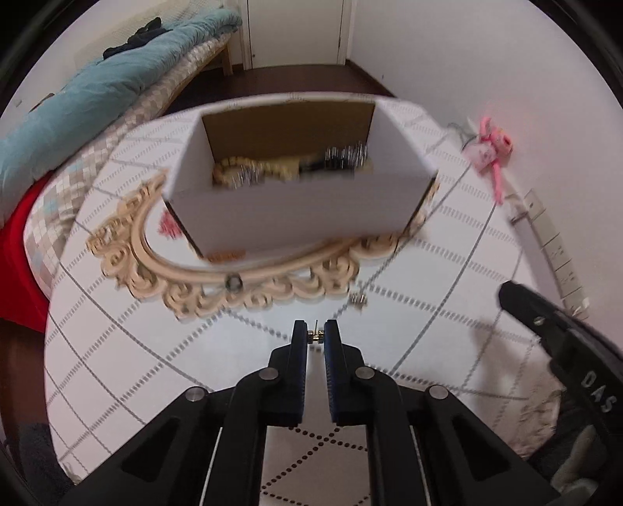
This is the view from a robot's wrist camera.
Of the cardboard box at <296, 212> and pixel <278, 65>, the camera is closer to the cardboard box at <296, 212>.
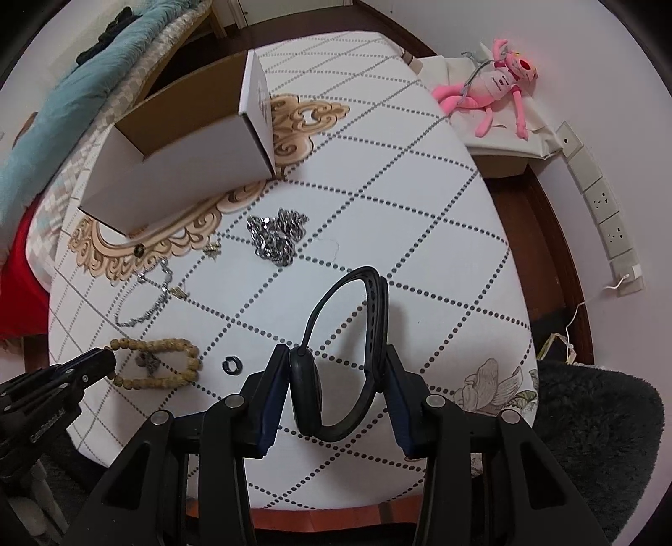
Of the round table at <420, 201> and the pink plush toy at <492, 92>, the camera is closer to the round table.
